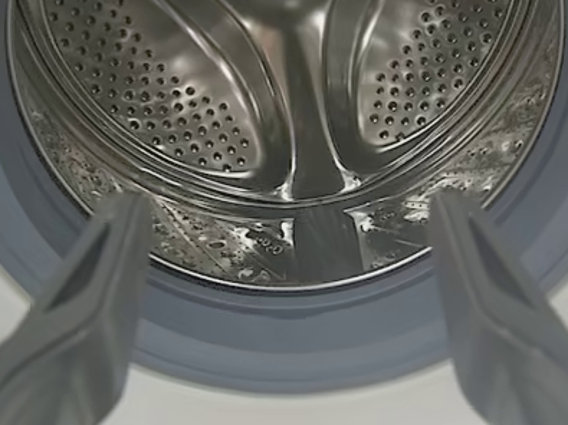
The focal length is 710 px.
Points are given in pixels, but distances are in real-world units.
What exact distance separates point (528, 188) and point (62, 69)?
509 mm

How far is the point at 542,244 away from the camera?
0.365 meters

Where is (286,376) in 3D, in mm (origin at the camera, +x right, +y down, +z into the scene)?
(1, 92, 404)

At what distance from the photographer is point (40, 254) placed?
1.188 ft

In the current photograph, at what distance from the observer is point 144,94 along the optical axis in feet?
2.433

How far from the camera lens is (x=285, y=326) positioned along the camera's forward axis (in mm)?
435

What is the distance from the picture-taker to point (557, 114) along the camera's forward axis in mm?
380

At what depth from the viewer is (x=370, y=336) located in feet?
1.322

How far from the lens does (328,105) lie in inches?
29.29

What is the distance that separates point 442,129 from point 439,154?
28 mm

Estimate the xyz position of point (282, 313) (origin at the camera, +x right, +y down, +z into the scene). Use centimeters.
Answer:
(-0.2, 6.4, 45.3)

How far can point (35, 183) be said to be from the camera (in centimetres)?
38.3

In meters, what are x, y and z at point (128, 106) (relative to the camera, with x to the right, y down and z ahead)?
(-0.165, -0.112, 0.745)

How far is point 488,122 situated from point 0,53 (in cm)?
52.2

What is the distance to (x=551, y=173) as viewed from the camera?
1.237 ft
